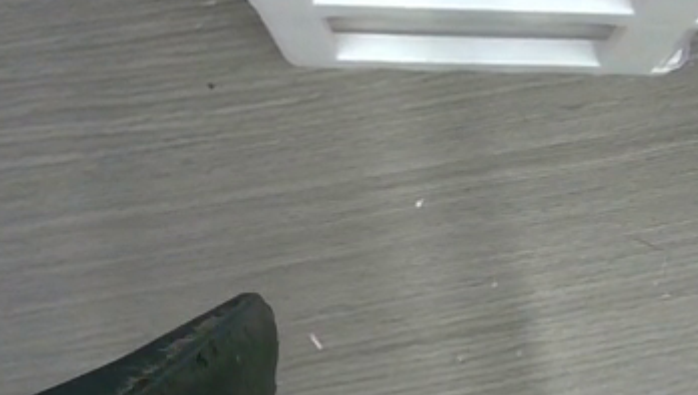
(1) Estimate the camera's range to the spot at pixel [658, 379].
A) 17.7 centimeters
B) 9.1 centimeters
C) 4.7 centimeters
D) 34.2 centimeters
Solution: D)
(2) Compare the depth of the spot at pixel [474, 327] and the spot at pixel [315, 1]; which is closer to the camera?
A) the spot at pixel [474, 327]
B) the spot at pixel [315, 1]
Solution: B)
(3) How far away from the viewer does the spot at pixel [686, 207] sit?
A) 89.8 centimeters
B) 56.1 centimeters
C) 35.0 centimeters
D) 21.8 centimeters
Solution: C)
